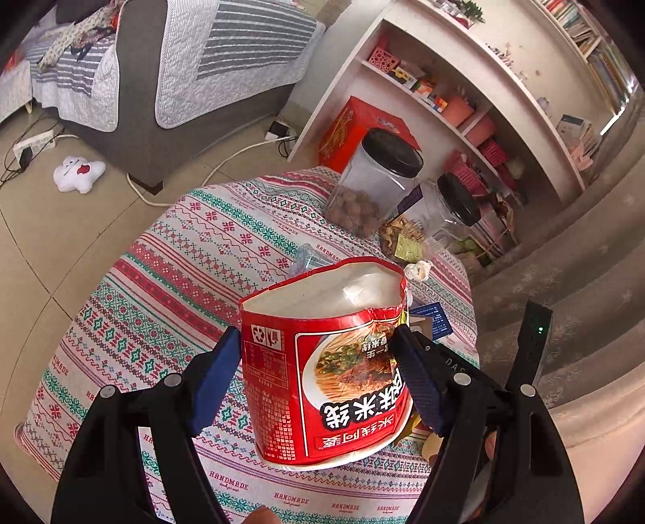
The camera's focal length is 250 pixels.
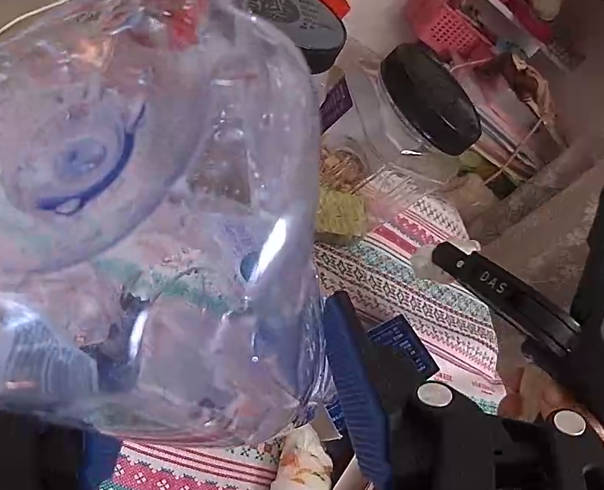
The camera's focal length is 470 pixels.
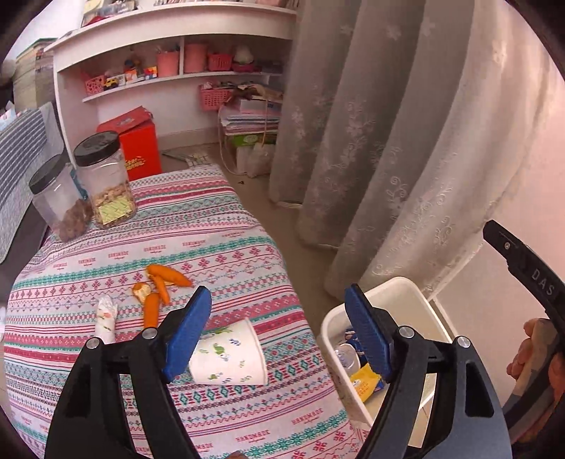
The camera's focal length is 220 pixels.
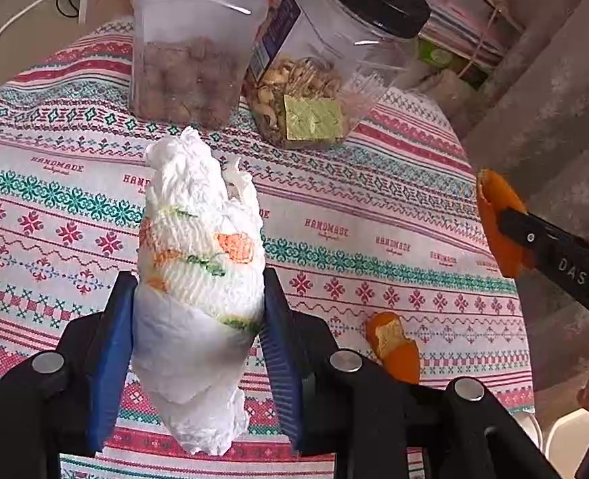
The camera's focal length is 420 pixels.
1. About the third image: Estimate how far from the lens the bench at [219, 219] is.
38.5 centimetres.
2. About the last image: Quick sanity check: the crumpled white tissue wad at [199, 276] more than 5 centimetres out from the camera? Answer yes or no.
Yes.
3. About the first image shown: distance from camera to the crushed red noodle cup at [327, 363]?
9.6 centimetres.
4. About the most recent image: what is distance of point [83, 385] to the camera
7.0 centimetres.
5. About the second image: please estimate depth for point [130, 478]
23.0 centimetres.
